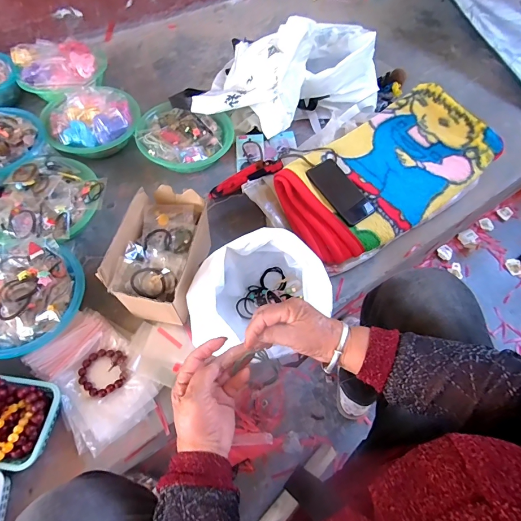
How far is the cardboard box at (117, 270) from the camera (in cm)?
63.4
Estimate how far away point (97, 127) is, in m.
0.806
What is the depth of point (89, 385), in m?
0.603
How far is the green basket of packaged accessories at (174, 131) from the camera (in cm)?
85.7
